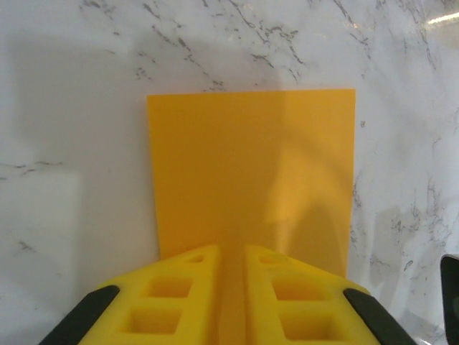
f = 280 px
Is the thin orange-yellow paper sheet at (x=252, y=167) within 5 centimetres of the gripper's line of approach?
Yes.
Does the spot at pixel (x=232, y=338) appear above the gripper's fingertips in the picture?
No.
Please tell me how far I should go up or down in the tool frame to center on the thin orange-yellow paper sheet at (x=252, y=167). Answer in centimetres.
2.7 centimetres up.
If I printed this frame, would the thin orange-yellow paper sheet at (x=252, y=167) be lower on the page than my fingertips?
No.
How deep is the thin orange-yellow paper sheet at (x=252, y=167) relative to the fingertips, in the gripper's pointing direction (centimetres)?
1.6 centimetres.
